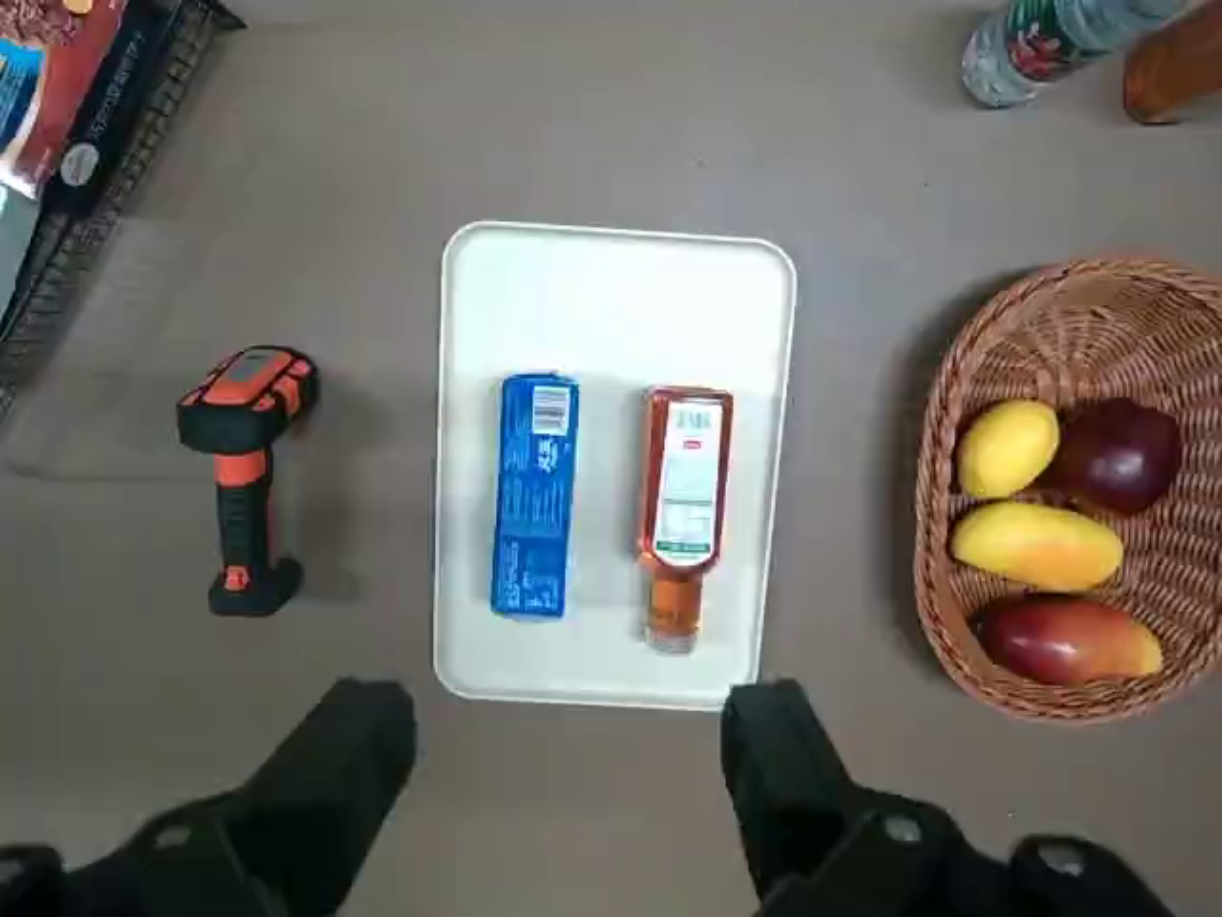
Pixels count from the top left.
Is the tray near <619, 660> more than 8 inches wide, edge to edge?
Yes

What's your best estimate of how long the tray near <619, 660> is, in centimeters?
38.2 centimeters

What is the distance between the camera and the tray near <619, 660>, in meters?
0.612 meters

